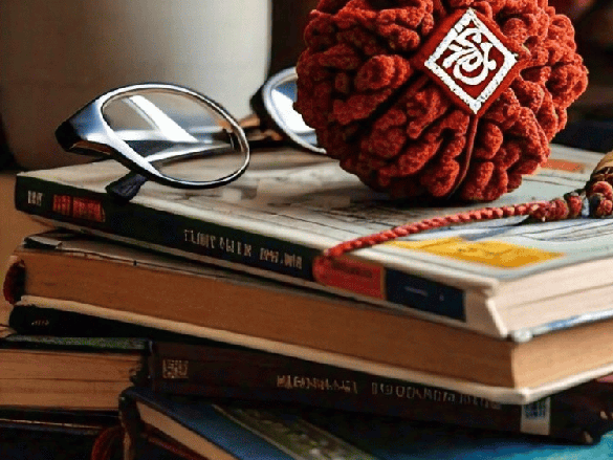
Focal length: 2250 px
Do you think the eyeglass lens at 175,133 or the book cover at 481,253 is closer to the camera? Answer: book cover
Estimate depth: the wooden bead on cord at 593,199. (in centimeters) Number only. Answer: 61.4
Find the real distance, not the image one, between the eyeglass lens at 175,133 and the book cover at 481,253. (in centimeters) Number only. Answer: 12.8
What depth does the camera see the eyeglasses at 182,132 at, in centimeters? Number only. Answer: 66.1
